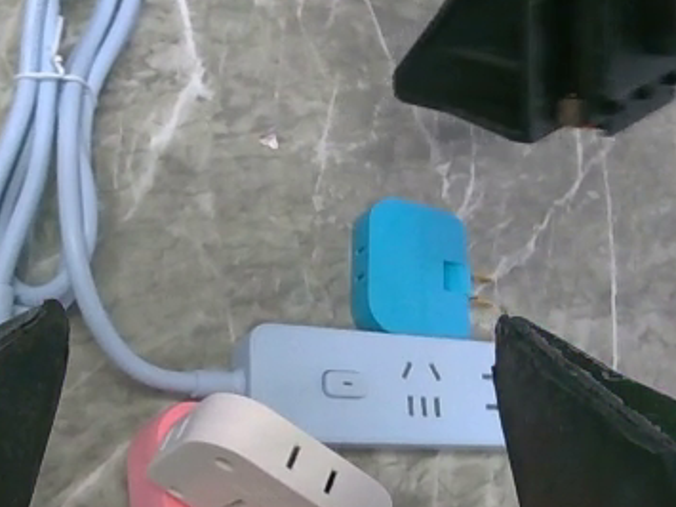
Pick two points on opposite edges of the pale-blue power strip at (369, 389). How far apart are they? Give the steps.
Physical span ≈ 4.4 cm
Edges: (365, 446), (374, 332)
Span in the image = √((374 - 365)² + (446 - 332)²) = 114 px
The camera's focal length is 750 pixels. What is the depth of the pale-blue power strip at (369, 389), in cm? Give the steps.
Distance = focal length · physical span / span in the image = 750 · 4.4 / 114 = 28.9 cm
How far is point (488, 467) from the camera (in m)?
0.33
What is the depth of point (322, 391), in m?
0.27
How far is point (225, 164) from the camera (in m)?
0.33
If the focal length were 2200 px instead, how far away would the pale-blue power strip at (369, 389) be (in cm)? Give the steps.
Distance = focal length · physical span / span in the image = 2200 · 4.4 / 114 = 84.9 cm
